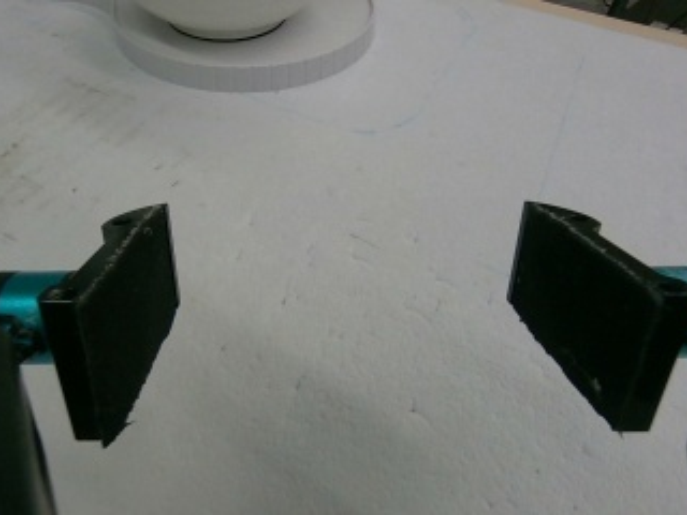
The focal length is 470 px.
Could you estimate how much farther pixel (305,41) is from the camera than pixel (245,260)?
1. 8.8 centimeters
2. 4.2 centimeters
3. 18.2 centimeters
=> 1. 8.8 centimeters
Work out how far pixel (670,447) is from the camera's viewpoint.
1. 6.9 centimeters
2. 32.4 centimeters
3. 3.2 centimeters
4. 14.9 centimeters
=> 4. 14.9 centimeters
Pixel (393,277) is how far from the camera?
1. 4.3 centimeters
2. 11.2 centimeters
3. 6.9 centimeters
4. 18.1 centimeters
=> 4. 18.1 centimeters
